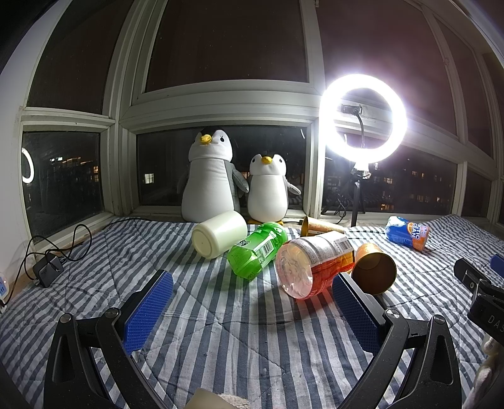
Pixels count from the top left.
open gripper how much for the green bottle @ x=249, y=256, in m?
0.054m.
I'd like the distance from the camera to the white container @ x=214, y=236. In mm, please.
339mm.
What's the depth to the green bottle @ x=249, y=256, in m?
0.286m.
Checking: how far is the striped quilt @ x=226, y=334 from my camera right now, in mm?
190mm.
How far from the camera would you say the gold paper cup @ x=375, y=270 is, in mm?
263mm.
